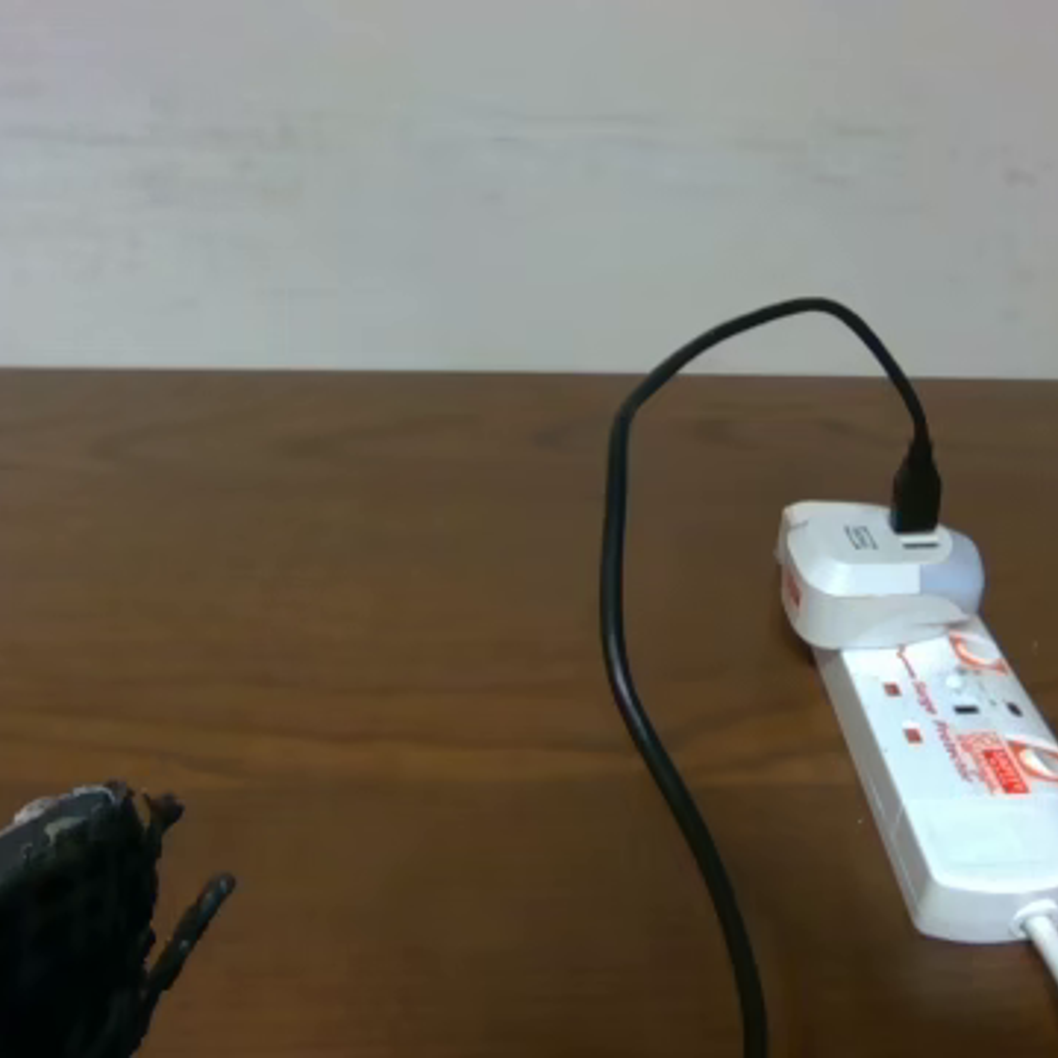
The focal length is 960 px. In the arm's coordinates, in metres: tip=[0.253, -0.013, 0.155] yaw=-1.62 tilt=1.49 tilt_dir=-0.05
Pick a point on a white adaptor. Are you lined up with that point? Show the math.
White adaptor: pixel (983, 803)
Where the gripper would land if lowered straight down: below the picture
Offset right in the picture ≈ 0.111 m
Offset up in the picture ≈ 0.143 m
Picture right, in the arm's axes = (cos(yaw), sin(yaw)) = (cos(-1.62), sin(-1.62)) = (-0.049, -0.999)
Picture up, in the arm's axes = (-sin(yaw), cos(yaw)) = (0.999, -0.049)
Move = offset right · picture right + offset up · picture up = 0.111 · (-0.049, -0.999) + 0.143 · (0.999, -0.049) = (0.137, -0.118) m
Target = tip + move = (0.253, -0.013) + (0.137, -0.118) = (0.390, -0.131) m
Length of the move = √(0.137² + (-0.118)²) = 0.181 m
Lined up (within 0.02 m)? 0.181 ≥ 0.02, so no
